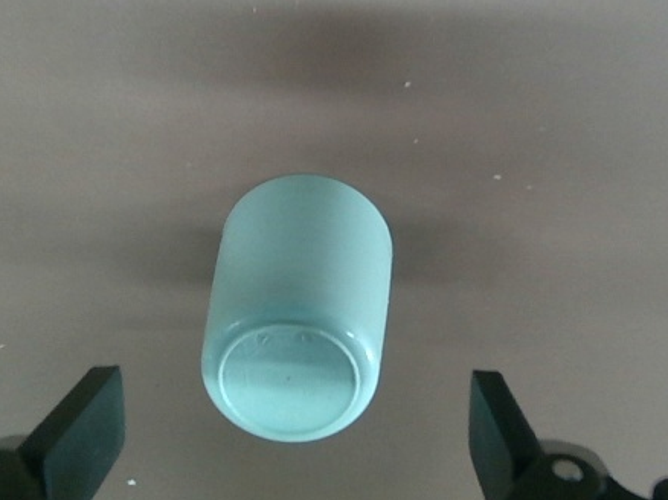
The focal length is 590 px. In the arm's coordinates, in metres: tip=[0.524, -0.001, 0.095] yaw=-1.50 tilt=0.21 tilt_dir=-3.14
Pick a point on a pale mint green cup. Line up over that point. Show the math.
Pale mint green cup: at (296, 328)
Where the gripper would land: (306, 351)
Error right in the picture ≈ -0.002 m
Error up in the picture ≈ 0.008 m
Picture right, in the arm's axes = (cos(yaw), sin(yaw)) = (cos(-1.50), sin(-1.50)) = (0.071, -0.997)
Picture up, in the arm's axes = (-sin(yaw), cos(yaw)) = (0.997, 0.071)
Move = error right × picture right + error up × picture up = -0.002 × (0.071, -0.997) + 0.008 × (0.997, 0.071) = (0.008, 0.003) m
Goal = tip + move = (0.524, -0.001) + (0.008, 0.003) = (0.532, 0.002) m
Length of the move = √(0.008² + 0.003²) = 0.009 m
Already lined up (within 0.02 m)? 0.009 < 0.02, so yes
